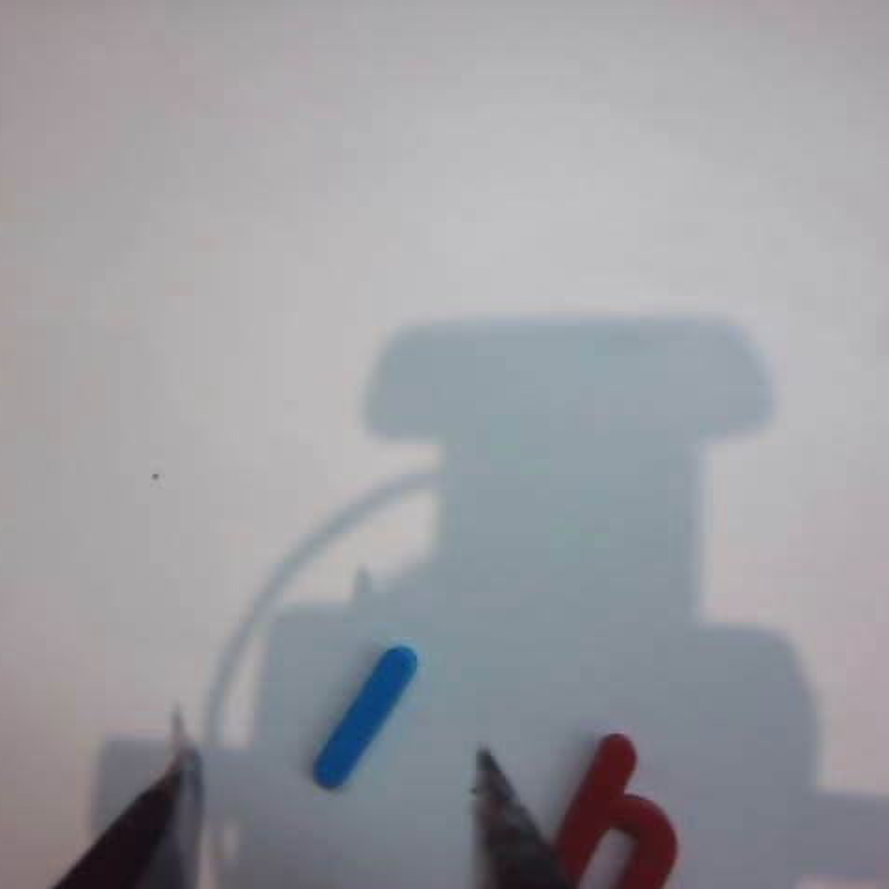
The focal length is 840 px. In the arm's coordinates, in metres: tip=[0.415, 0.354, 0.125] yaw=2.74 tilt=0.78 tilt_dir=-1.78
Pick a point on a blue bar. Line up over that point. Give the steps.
Blue bar: at (363, 717)
Going straight down, the gripper lands at: (449, 703)
Gap right in the picture ≈ -0.017 m
Gap up in the picture ≈ -0.003 m
Picture right, in the arm's axes = (cos(yaw), sin(yaw)) = (cos(2.74), sin(2.74)) = (-0.920, 0.391)
Picture up, in the arm's axes = (-sin(yaw), cos(yaw)) = (-0.391, -0.920)
Move = gap right * picture right + gap up * picture up = -0.017 * (-0.920, 0.391) + (-0.003) * (-0.391, -0.920) = (0.017, -0.004) m
Target = tip + move = (0.415, 0.354) + (0.017, -0.004) = (0.432, 0.350) m
Length of the move = sqrt(0.017^2 + (-0.004)^2) = 0.017 m
Lined up to begin with (within 0.02 m)? 0.017 < 0.02, so yes
